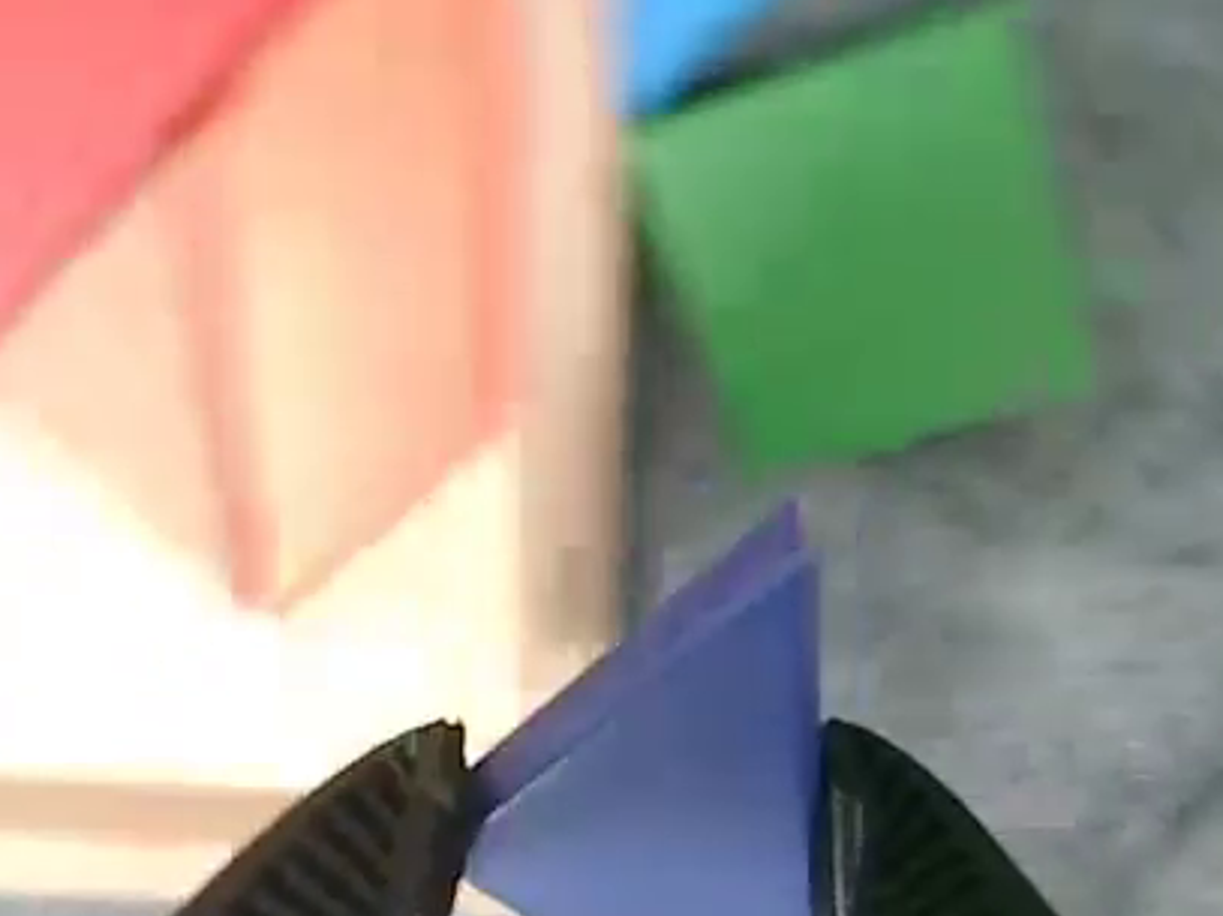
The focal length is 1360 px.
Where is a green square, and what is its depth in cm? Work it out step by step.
Pixel: (854, 223)
Opposite edges: (679, 300), (1055, 192)
Size in pixels = √((1055 - 679)² + (300 - 192)²) = 391 px
True size ≈ 3.5 cm
Distance = focal length × true size / size in pixels = 1360 × 3.5 / 391 = 12.2 cm
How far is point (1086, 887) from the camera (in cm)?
16.7
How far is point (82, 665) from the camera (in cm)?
15.6
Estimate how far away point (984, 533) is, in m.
0.146
